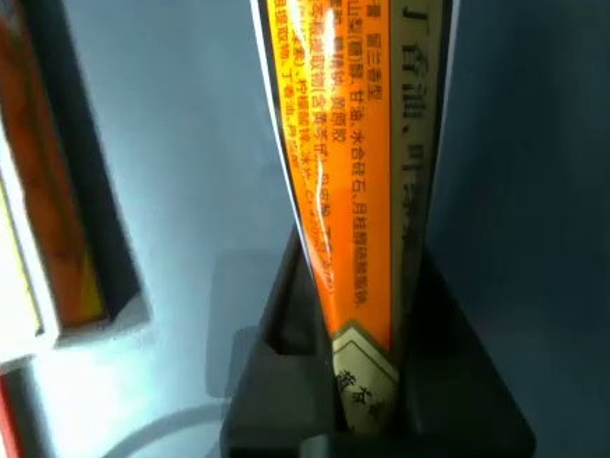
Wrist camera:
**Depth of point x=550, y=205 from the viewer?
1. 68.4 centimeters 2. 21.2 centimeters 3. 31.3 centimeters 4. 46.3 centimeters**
2. 21.2 centimeters

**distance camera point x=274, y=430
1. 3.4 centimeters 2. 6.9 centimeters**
2. 6.9 centimeters

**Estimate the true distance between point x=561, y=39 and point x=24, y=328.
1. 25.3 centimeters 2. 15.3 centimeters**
1. 25.3 centimeters

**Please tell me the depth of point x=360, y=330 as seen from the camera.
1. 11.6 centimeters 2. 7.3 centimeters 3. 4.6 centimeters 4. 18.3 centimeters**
2. 7.3 centimeters

